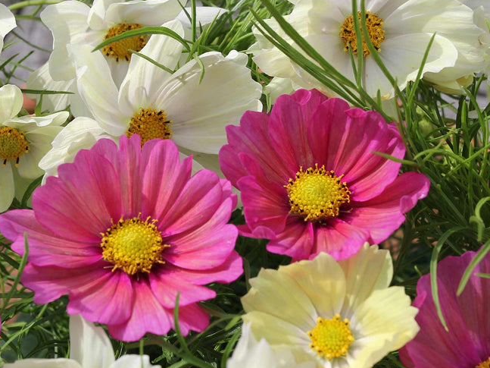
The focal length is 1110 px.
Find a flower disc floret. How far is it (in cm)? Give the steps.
Location: (133, 245)
Opposite edges: (101, 246), (169, 245)
Size in the image = √((169 - 101)² + (246 - 245)²) = 68 px
Actual size ≈ 1.8 cm
Distance from the camera = focal length × actual size / size in the image = 1110 × 1.8 / 68 = 29.4 cm
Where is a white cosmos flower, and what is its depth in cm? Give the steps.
Location: (170, 94)
Opposite edges: (79, 85), (260, 103)
Size in the image = √((260 - 79)² + (103 - 85)²) = 182 px
Actual size ≈ 5.4 cm
Distance from the camera = focal length × actual size / size in the image = 1110 × 5.4 / 182 = 32.9 cm
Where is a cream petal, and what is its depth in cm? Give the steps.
Location: (208, 99)
Opposite edges: (173, 137), (247, 58)
Size in the image = √((247 - 173)² + (137 - 58)²) = 108 px
Actual size ≈ 3.3 cm
Distance from the camera = focal length × actual size / size in the image = 1110 × 3.3 / 108 = 33.9 cm
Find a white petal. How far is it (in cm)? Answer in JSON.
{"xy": [90, 355], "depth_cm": 28.3}
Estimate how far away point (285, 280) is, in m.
0.286
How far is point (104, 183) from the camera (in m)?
0.304
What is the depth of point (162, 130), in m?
0.335
